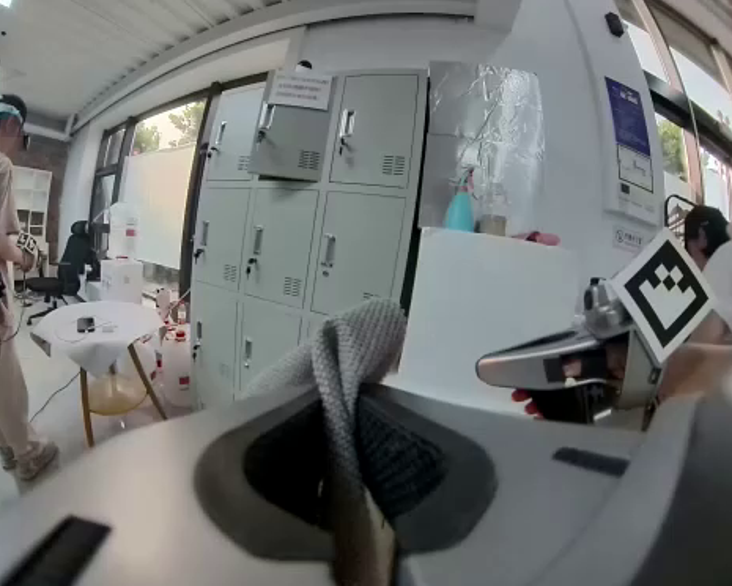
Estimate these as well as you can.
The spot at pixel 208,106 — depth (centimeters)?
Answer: 156cm
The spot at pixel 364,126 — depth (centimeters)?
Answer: 70cm
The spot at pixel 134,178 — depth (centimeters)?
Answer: 187cm
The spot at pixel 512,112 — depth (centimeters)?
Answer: 67cm
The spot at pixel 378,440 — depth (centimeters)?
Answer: 8cm
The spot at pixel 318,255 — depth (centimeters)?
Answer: 79cm
